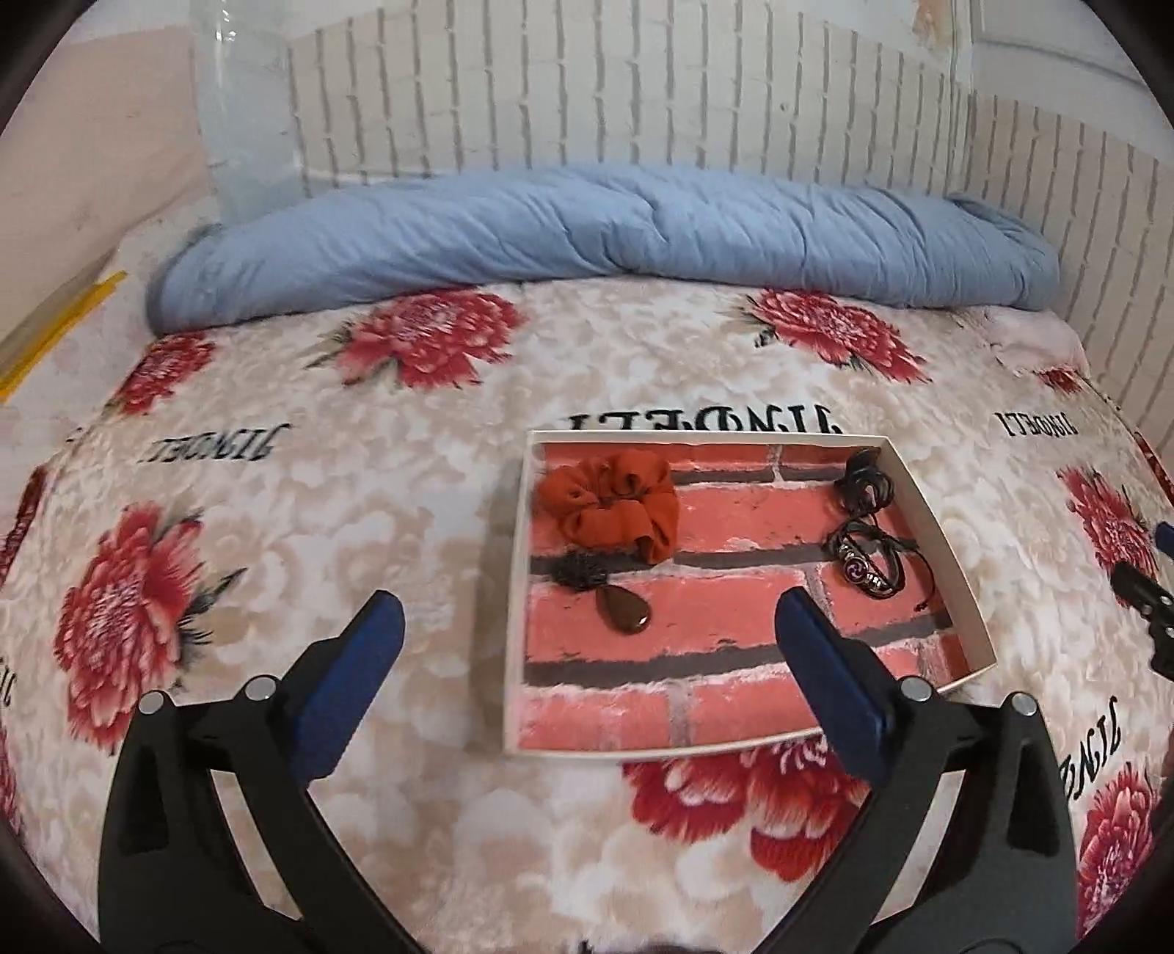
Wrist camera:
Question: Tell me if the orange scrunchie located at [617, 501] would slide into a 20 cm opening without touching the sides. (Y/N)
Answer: Y.

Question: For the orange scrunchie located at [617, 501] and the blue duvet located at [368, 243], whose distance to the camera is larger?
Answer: The blue duvet.

